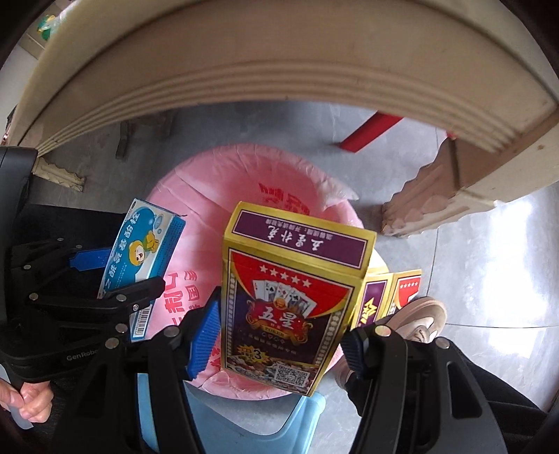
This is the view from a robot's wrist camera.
* **the medicine box @ (139, 251) z distance from camera (inches):** 5.7
* **depth at the carved table leg @ (429, 195) (inches):** 8.1
* **the pink bag @ (217, 182) / the carved table leg @ (429, 195) distance (inches):** 10.2
